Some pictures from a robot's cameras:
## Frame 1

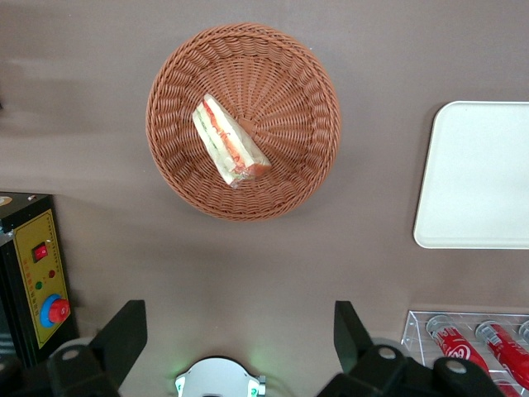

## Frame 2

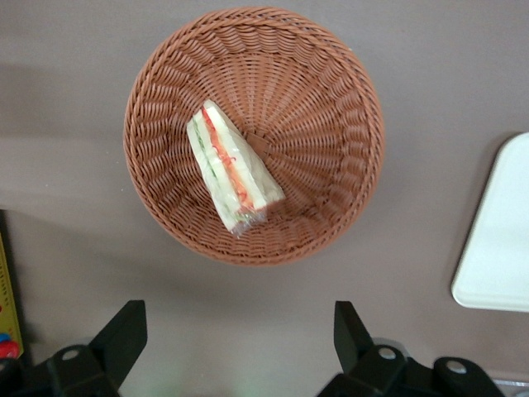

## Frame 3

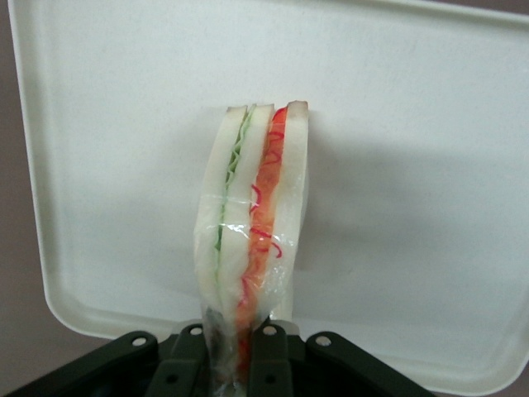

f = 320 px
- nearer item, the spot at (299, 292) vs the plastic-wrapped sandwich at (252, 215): the plastic-wrapped sandwich at (252, 215)
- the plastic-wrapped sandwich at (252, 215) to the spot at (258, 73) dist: 99 mm
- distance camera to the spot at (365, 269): 236 mm
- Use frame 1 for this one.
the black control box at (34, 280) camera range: 538 mm
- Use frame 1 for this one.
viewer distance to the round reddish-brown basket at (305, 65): 455 mm
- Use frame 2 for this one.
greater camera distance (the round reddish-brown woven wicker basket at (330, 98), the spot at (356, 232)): the spot at (356, 232)
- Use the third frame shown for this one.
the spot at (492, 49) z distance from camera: 182 mm
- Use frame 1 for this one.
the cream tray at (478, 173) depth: 557 mm
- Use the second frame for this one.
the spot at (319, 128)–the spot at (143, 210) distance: 266 mm
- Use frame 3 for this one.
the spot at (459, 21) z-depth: 178 mm
